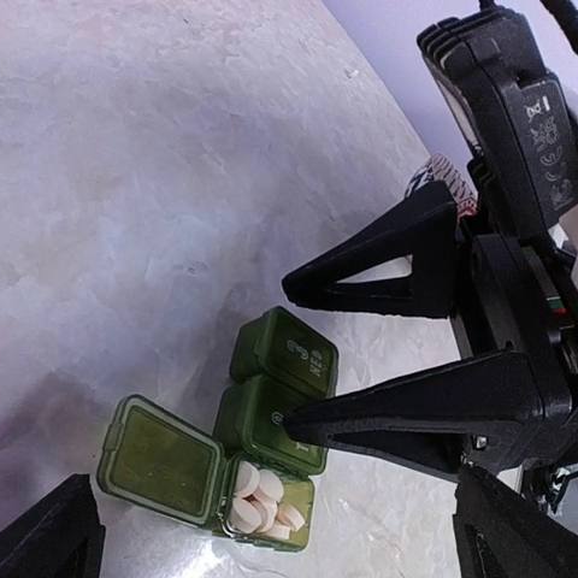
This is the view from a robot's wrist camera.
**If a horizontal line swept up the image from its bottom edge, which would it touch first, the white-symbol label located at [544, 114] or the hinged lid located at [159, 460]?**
The hinged lid.

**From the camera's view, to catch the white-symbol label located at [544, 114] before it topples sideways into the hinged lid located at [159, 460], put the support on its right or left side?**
Left.

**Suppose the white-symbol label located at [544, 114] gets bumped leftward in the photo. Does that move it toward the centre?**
Yes.

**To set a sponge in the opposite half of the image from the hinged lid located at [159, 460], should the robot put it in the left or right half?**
Right.

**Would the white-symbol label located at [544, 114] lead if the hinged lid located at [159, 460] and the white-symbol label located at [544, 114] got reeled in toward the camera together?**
Yes.

